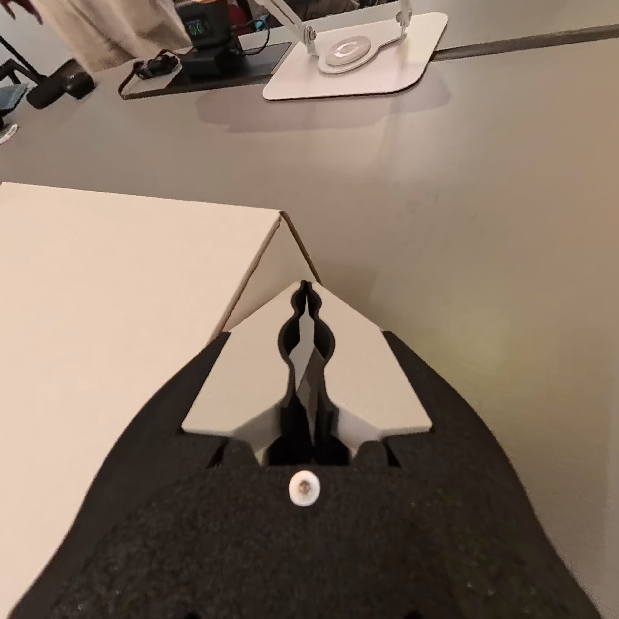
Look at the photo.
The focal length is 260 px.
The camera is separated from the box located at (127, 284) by 13 cm.
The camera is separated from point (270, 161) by 32 cm.
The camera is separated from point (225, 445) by 6 cm.
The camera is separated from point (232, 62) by 46 cm.
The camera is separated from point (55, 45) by 339 cm.
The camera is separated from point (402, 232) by 22 cm.
